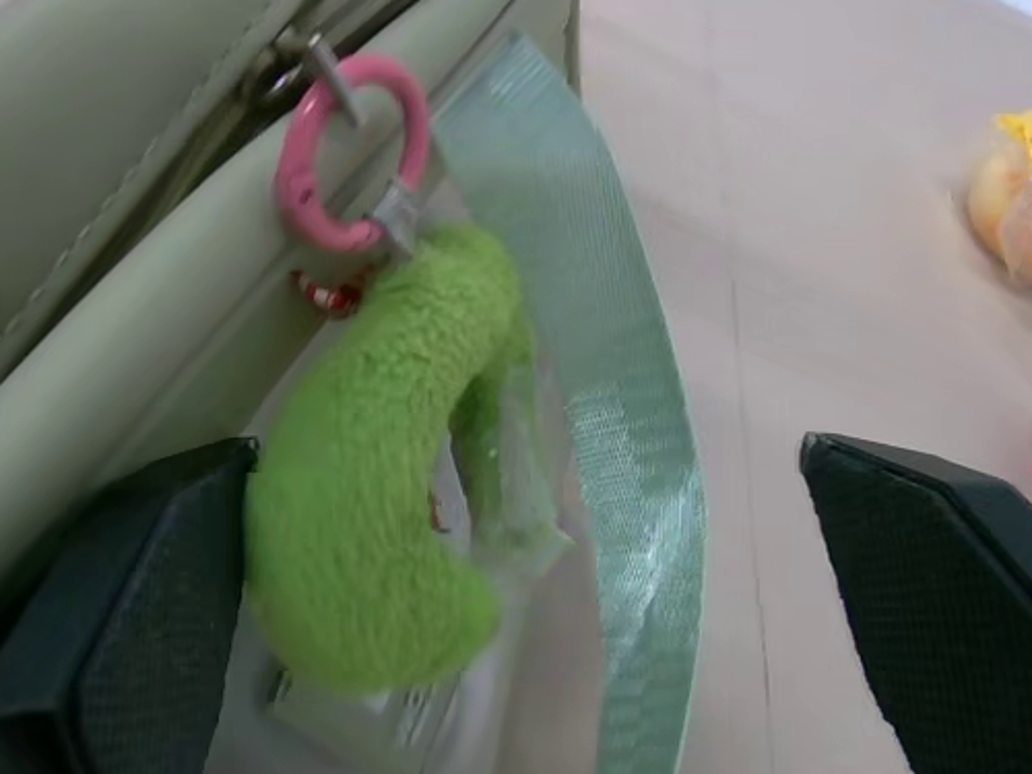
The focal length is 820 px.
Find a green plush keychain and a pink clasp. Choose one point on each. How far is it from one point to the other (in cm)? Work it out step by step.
Green plush keychain: at (366, 605), depth ≈ 8.8 cm
Pink clasp: at (366, 69), depth ≈ 9.1 cm
Offset in the image plane ≈ 5.9 cm
Depth offset = 9.1 − 8.8 = 0.3 cm
Total distance = √(offset in the image plane² + depth offset²) = √(5.9² + 0.3²) = 5.9 cm
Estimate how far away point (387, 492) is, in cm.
8.9
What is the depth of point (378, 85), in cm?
9.3
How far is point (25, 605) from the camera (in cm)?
6.4
